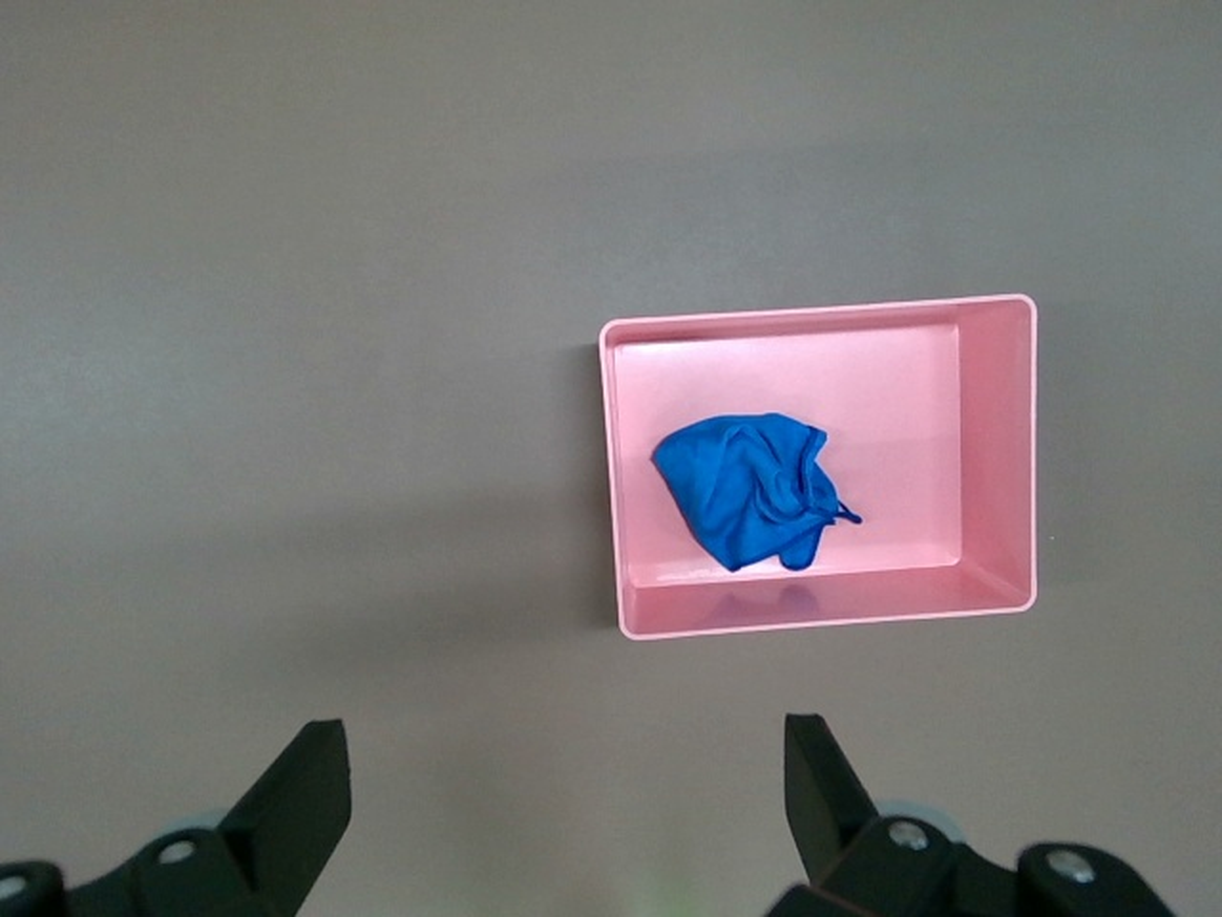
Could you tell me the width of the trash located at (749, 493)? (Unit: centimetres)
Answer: Approx. 12.2 centimetres.
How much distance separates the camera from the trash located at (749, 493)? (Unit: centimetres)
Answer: Approx. 61.7 centimetres.
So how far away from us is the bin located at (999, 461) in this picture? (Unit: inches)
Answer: Approx. 23.4 inches.
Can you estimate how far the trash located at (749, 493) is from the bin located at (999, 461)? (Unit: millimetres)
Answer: Approx. 203 millimetres.
